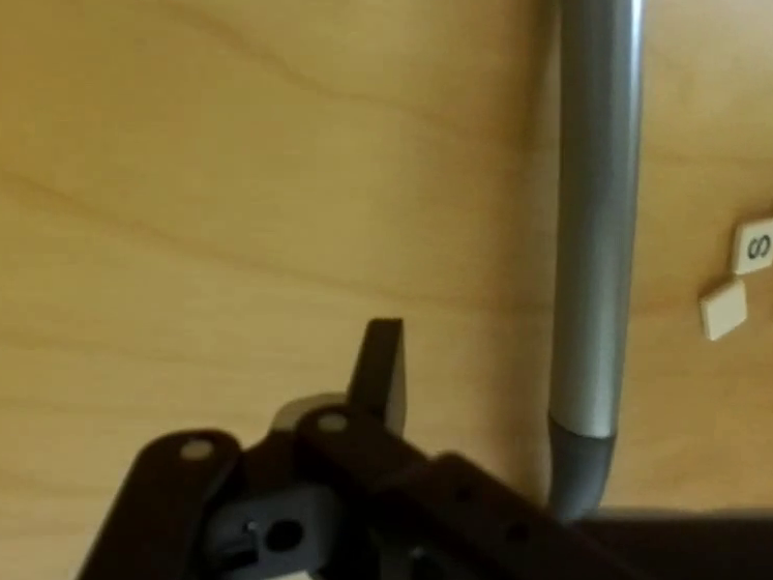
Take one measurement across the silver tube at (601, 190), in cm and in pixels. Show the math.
Physical size ≈ 2.0 cm
Edges: (560, 190), (635, 191)
Size in the image = √((635 − 560)² + (191 − 190)²) = 75 px
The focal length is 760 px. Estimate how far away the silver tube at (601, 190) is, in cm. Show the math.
Distance = focal length × physical size ÷ size in the image = 760 × 2.0 ÷ 75 = 20.3 cm
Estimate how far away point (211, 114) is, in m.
0.171
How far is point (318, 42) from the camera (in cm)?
17.8
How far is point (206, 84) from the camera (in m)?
0.169
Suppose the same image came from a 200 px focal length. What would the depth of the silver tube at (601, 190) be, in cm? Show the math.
Distance = focal length × physical size ÷ size in the image = 200 × 2.0 ÷ 75 = 5.3 cm
